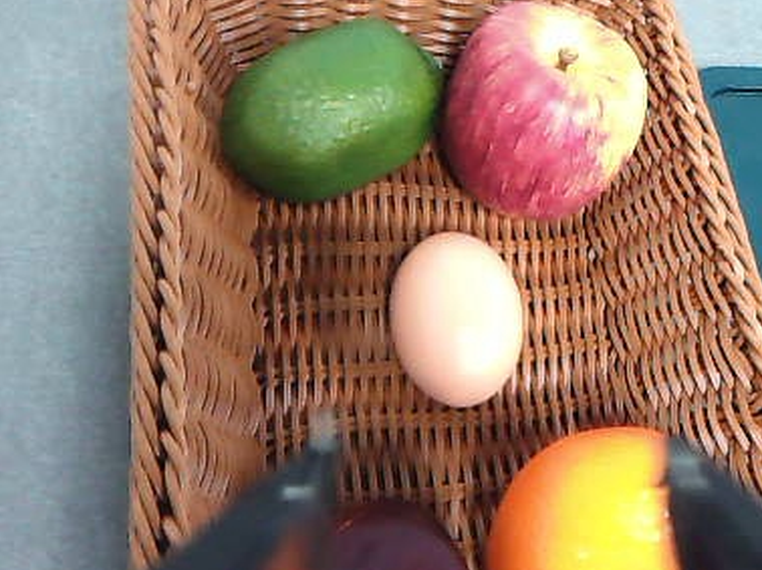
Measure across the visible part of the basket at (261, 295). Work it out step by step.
Real size ≈ 19.7 cm
Endpoints: (134, 241), (747, 239)
Apparent size = √((747 − 134)² + (241 − 239)²) = 613 px
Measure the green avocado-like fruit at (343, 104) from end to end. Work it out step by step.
Real size ≈ 7.7 cm
Endpoints: (229, 158), (434, 62)
Apparent size = √((434 − 229)² + (158 − 62)²) = 226 px
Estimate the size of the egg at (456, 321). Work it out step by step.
Real size ≈ 5.7 cm
Endpoints: (456, 234), (456, 405)
Apparent size = 405 − 234 = 171 px
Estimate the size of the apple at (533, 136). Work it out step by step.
Real size ≈ 7.5 cm
Endpoints: (504, 210), (582, 15)
Apparent size = √((582 − 504)² + (210 − 15)²) = 210 px
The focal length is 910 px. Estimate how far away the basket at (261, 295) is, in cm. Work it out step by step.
Distance = focal length × real size ÷ apparent size = 910 × 19.7 ÷ 613 = 29.2 cm
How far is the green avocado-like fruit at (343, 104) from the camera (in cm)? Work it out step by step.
Distance = focal length × real size ÷ apparent size = 910 × 7.7 ÷ 226 = 31.0 cm
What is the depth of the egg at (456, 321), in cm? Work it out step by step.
Distance = focal length × real size ÷ apparent size = 910 × 5.7 ÷ 171 = 30.3 cm
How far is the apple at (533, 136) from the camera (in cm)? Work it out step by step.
Distance = focal length × real size ÷ apparent size = 910 × 7.5 ÷ 210 = 32.5 cm
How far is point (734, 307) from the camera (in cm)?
30.5
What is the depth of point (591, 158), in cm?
31.1
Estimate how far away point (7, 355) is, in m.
0.293
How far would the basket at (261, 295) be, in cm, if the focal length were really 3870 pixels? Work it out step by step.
Distance = focal length × real size ÷ apparent size = 3870 × 19.7 ÷ 613 = 124.4 cm
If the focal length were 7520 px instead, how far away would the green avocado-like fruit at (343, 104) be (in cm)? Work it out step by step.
Distance = focal length × real size ÷ apparent size = 7520 × 7.7 ÷ 226 = 256.2 cm
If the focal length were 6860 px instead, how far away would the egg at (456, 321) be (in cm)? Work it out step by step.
Distance = focal length × real size ÷ apparent size = 6860 × 5.7 ÷ 171 = 228.7 cm
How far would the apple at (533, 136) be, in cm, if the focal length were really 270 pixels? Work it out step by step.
Distance = focal length × real size ÷ apparent size = 270 × 7.5 ÷ 210 = 9.6 cm
